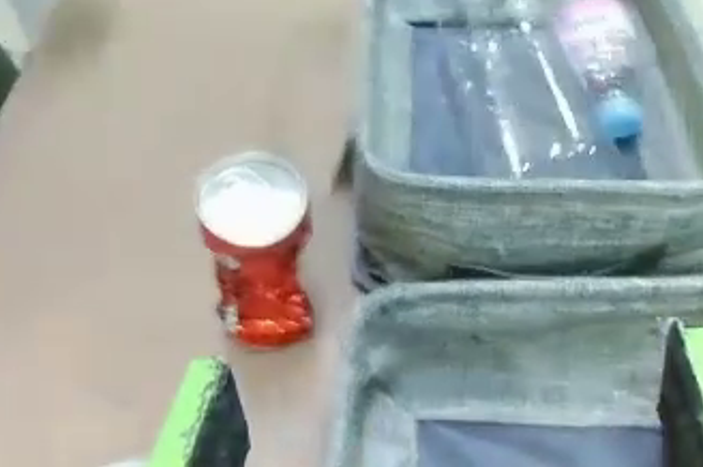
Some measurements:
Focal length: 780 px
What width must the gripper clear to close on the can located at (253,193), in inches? 1.7 in
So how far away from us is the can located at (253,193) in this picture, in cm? 37.1 cm
